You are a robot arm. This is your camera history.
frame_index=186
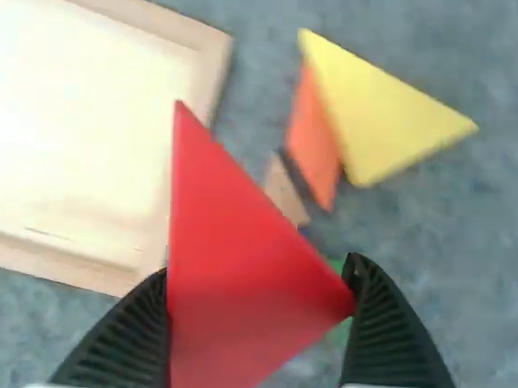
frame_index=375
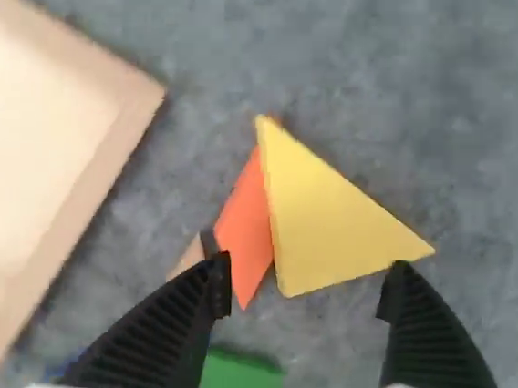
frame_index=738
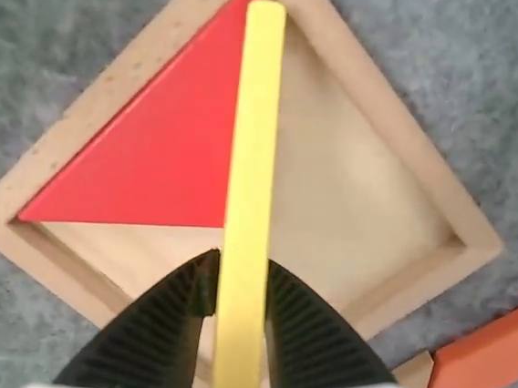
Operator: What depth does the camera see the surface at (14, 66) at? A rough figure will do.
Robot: 11cm.
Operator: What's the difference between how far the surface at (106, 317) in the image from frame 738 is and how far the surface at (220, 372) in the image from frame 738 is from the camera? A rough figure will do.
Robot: 5cm.
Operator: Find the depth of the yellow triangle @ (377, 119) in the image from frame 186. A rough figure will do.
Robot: 18cm.
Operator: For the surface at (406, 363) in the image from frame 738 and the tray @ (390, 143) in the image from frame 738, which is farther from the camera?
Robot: The surface at (406, 363) in the image from frame 738.
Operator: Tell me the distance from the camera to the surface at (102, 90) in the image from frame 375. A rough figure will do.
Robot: 13cm.
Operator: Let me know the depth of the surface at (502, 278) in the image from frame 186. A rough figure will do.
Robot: 22cm.
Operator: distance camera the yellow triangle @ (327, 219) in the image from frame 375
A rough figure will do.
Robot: 16cm.
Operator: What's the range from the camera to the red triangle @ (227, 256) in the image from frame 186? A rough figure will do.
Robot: 10cm.
